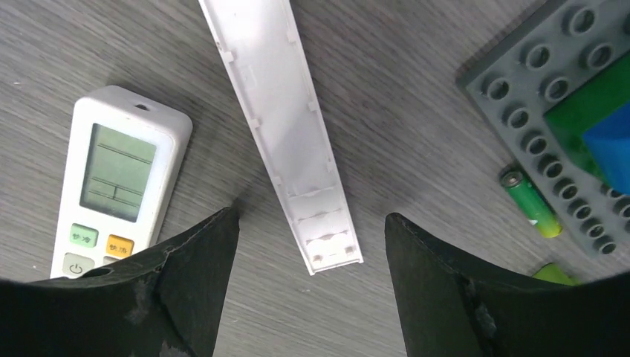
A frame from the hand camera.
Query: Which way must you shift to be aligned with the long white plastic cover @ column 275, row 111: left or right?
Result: left
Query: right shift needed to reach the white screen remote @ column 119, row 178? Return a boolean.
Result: false
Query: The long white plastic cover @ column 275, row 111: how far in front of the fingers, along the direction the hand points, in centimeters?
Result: 2.0
